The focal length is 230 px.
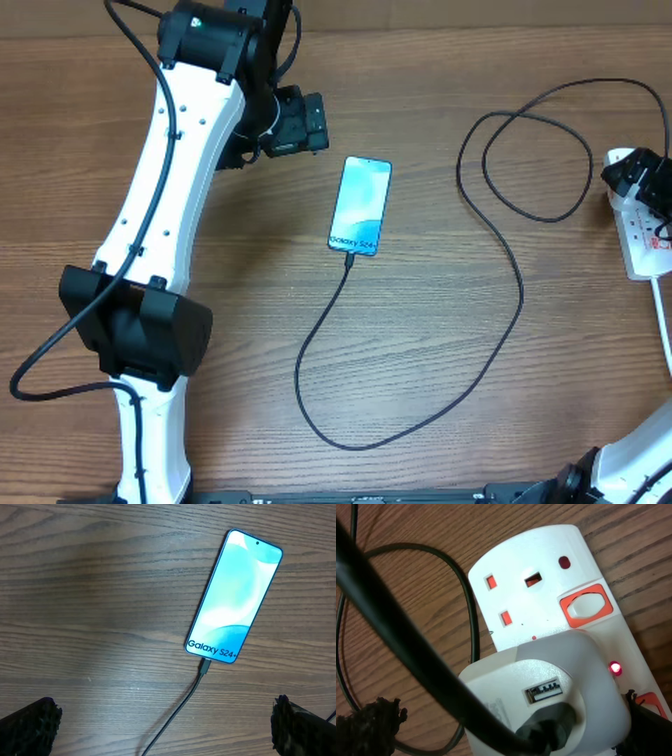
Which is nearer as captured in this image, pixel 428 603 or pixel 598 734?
pixel 598 734

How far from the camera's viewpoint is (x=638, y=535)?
0.117m

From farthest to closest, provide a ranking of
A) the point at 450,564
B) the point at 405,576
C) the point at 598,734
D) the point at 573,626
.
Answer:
the point at 405,576 → the point at 450,564 → the point at 573,626 → the point at 598,734

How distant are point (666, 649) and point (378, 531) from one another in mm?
242

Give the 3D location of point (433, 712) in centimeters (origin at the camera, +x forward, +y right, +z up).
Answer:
(18.4, -5.7, -6.6)

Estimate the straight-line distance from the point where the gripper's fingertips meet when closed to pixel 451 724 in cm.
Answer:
9.9

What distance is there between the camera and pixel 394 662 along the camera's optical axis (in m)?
0.204

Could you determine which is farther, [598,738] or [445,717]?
[445,717]

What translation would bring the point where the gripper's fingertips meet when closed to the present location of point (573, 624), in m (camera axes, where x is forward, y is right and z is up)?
(0.013, 0.031, 0.037)

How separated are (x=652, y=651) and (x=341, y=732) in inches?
5.27

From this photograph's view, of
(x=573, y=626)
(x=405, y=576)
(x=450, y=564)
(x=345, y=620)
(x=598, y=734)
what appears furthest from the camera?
(x=345, y=620)

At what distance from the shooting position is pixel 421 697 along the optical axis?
190 millimetres

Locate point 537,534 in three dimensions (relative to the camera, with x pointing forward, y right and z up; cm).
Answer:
(11.4, 1.7, 4.9)

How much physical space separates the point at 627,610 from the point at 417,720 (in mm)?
180

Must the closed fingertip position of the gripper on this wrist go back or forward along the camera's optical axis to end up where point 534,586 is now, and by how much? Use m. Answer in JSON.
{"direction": "forward", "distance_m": 0.021}

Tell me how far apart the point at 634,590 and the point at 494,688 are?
0.090m

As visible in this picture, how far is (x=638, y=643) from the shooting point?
4.64 inches

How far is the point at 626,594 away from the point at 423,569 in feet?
0.492

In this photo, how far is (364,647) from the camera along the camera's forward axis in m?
0.223

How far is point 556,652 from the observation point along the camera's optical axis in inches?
3.19

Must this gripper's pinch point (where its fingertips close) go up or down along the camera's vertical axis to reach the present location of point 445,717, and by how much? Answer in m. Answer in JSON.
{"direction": "down", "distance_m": 0.035}

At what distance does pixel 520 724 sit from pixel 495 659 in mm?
27

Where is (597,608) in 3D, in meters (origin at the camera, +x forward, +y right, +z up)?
(0.106, 0.044, 0.010)

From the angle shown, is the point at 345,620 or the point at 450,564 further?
the point at 345,620

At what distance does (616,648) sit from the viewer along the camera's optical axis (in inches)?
4.04

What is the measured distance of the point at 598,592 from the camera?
10.7 cm

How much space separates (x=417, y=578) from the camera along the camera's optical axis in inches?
7.44
